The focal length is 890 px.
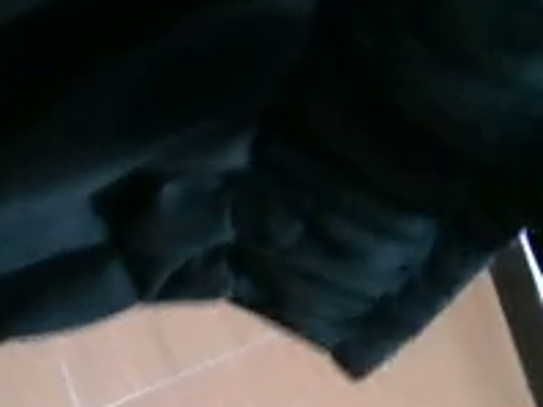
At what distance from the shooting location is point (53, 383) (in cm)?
121.2

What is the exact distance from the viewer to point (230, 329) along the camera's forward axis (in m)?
1.375

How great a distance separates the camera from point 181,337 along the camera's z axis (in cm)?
133.3

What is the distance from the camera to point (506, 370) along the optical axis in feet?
5.460

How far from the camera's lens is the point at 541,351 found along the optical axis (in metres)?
1.639

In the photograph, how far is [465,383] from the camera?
63.25 inches

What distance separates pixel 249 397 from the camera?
137.5 cm
